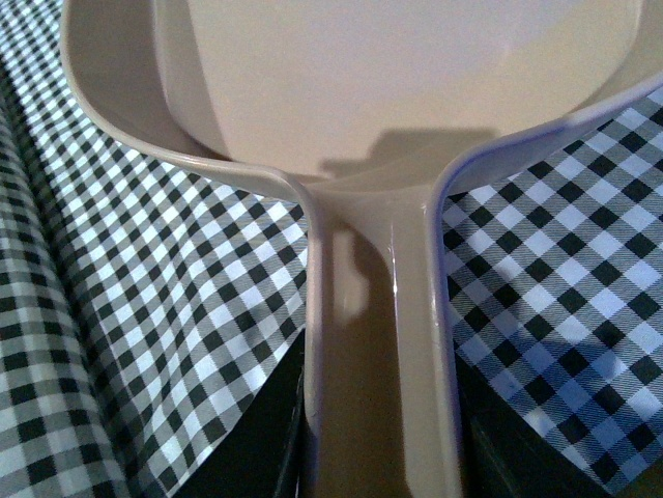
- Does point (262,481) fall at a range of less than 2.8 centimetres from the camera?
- nope
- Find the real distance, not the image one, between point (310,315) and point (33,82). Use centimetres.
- Around 50.3 centimetres.
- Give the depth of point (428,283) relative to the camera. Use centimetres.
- Looks like 8.5 centimetres.
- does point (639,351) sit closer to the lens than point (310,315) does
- nope
